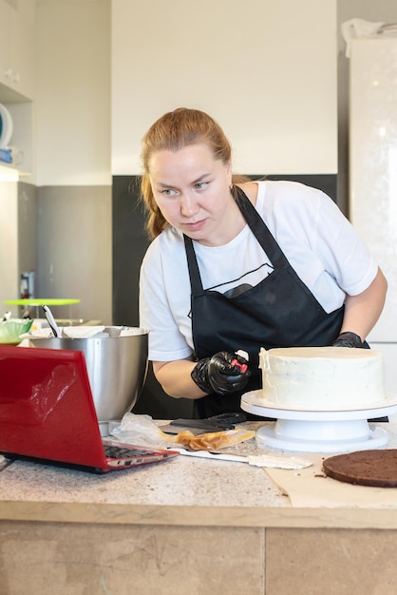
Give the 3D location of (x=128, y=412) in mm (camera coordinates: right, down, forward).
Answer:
(-129, 213, 1354)

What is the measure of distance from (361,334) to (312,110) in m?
1.48

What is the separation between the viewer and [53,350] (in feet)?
3.42

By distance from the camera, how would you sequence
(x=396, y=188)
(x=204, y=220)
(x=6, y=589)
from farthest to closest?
(x=396, y=188) > (x=204, y=220) > (x=6, y=589)

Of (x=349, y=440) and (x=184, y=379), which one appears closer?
(x=349, y=440)

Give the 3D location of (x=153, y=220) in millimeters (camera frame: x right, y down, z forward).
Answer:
(-107, -183, 1737)

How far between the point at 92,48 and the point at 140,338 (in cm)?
241

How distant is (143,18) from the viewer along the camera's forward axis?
287cm

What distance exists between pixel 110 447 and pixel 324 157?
6.54ft

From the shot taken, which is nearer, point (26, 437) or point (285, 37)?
point (26, 437)

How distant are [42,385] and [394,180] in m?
2.10

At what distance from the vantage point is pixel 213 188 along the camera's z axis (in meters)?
1.50

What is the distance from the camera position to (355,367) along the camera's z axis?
1.20 meters

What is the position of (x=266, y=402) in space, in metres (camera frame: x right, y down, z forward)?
(0.12, 0.18, 1.25)

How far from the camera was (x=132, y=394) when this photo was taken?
4.40ft

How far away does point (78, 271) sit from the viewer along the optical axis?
3451mm

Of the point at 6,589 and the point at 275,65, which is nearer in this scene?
the point at 6,589

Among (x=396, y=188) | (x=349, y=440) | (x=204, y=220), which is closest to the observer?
(x=349, y=440)

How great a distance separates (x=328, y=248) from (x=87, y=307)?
1951 millimetres

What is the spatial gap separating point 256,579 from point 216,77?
2.29 metres

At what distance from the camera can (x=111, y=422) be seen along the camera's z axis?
4.33ft

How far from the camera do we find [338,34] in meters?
3.38

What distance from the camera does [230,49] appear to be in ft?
9.39
